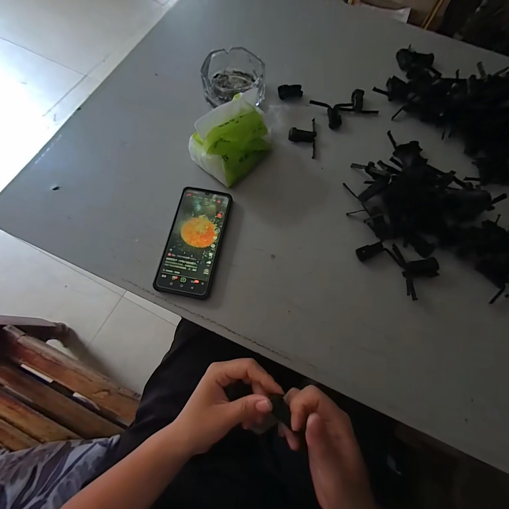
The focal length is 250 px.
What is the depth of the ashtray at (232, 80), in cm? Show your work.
Edge pixels: (200, 77), (264, 77)
True span across the view ≈ 11.9 cm
Span in pixels = 264 - 200 = 64 px
Distance = focal length * true span / span in pixels = 250 * 11.9 / 64 = 46.5 cm
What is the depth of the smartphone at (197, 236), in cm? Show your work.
Edge pixels: (206, 189), (180, 295)
True span across the view ≈ 16.6 cm
Span in pixels = sqrt((206 - 180)^2 + (295 - 189)^2) = 109 px
Distance = focal length * true span / span in pixels = 250 * 16.6 / 109 = 38.1 cm
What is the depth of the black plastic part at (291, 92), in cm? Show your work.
Edge pixels: (277, 92), (303, 92)
True span across the view ≈ 4.9 cm
Span in pixels = 303 - 277 = 26 px
Distance = focal length * true span / span in pixels = 250 * 4.9 / 26 = 47.1 cm
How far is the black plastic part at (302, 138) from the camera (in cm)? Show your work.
Edge pixels: (313, 118), (312, 158)
True span across the view ≈ 7.2 cm
Span in pixels = sqrt((313 - 312)^2 + (158 - 118)^2) = 40 px
Distance = focal length * true span / span in pixels = 250 * 7.2 / 40 = 45.0 cm
